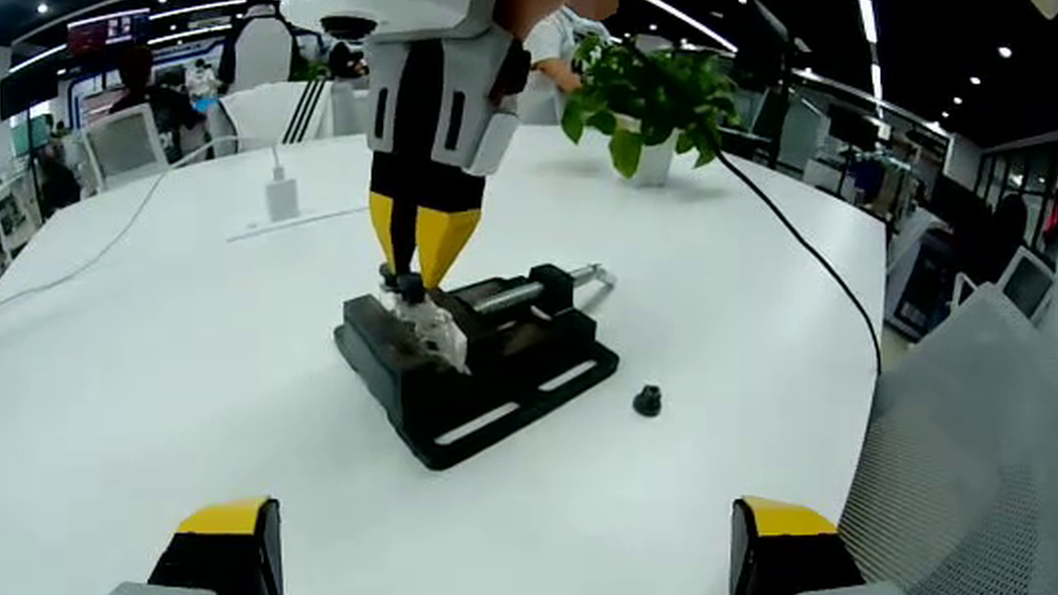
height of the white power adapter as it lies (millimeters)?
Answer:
51
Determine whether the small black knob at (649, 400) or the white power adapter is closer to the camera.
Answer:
small black knob
